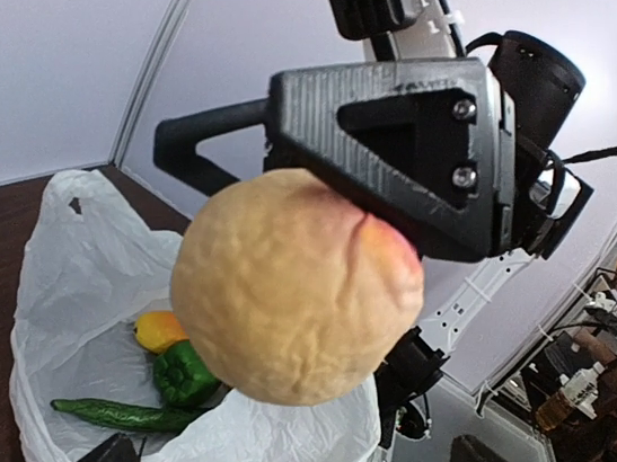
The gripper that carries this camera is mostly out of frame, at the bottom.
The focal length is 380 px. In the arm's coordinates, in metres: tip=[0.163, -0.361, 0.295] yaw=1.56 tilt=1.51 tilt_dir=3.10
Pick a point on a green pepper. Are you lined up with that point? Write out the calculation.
Green pepper: at (183, 373)
Where the gripper would land if lowered straight down: below the image
Offset right in the image: about -0.016 m
Offset up in the image: about 0.228 m
Image right, in the arm's axes = (cos(yaw), sin(yaw)) = (cos(1.56), sin(1.56)) = (0.011, 1.000)
Image up, in the arm's axes = (-sin(yaw), cos(yaw)) = (-1.000, 0.011)
Move = offset right * image right + offset up * image up = -0.016 * (0.011, 1.000) + 0.228 * (-1.000, 0.011) = (-0.228, -0.013) m
New position = tip + move = (0.163, -0.361) + (-0.228, -0.013) = (-0.065, -0.374) m
Length of the move = sqrt((-0.228)^2 + (-0.013)^2) = 0.228 m
Lined up (within 0.02 m)? 0.228 >= 0.02, so no
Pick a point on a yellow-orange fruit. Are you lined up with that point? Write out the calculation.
Yellow-orange fruit: at (160, 329)
Where the gripper would land if lowered straight down: below the image
Offset right in the image: about -0.059 m
Offset up in the image: about 0.287 m
Image right, in the arm's axes = (cos(yaw), sin(yaw)) = (cos(1.56), sin(1.56)) = (0.011, 1.000)
Image up, in the arm's axes = (-sin(yaw), cos(yaw)) = (-1.000, 0.011)
Move = offset right * image right + offset up * image up = -0.059 * (0.011, 1.000) + 0.287 * (-1.000, 0.011) = (-0.288, -0.056) m
New position = tip + move = (0.163, -0.361) + (-0.288, -0.056) = (-0.125, -0.417) m
Length of the move = sqrt((-0.288)^2 + (-0.056)^2) = 0.293 m
Lined up (within 0.02 m)? 0.293 >= 0.02, so no
